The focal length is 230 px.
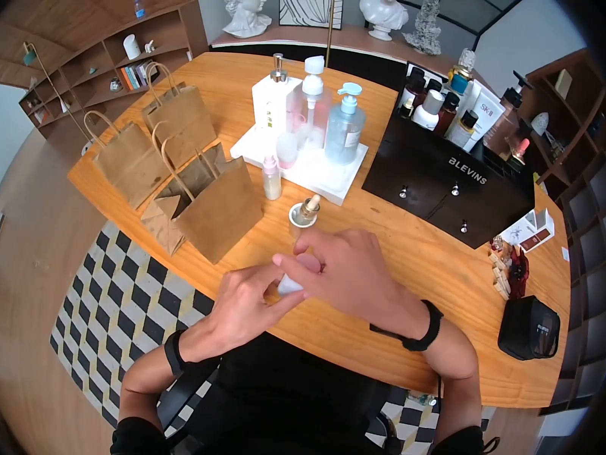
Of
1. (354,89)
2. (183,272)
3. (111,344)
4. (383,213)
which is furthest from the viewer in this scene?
(111,344)

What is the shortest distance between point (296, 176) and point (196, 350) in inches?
13.47

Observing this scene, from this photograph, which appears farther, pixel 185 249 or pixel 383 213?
pixel 383 213

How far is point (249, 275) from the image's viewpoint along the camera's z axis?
25.4cm

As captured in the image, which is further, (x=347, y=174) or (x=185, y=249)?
(x=347, y=174)

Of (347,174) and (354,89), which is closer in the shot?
(354,89)

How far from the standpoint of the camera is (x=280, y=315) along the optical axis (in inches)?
10.39

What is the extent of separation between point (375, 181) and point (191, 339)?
47.1 cm

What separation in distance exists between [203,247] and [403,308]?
0.272m

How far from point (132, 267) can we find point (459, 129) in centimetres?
148.6

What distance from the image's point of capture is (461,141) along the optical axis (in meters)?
0.275

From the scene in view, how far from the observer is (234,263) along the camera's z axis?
0.372m

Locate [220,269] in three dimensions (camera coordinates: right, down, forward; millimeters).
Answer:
(-136, 71, 363)

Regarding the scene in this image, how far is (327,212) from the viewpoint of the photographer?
43.3cm

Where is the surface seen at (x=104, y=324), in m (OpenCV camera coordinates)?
(-1.136, 0.571, 0.881)

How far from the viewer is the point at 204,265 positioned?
0.360 meters

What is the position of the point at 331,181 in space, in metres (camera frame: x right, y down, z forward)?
(0.054, -0.086, 0.429)

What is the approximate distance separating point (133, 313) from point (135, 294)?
114 mm

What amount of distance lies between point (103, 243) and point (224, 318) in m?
1.458

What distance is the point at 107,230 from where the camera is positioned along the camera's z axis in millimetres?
1134

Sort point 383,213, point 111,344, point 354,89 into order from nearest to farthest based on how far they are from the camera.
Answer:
point 354,89
point 383,213
point 111,344

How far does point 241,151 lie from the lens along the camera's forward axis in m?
0.442

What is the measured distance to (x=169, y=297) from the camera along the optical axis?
100.4cm
